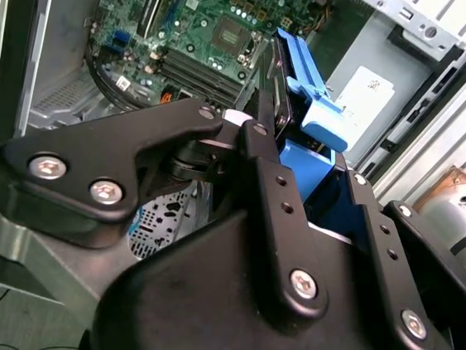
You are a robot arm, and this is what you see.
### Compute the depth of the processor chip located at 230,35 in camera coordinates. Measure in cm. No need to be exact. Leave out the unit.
41

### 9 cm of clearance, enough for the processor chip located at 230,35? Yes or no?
yes

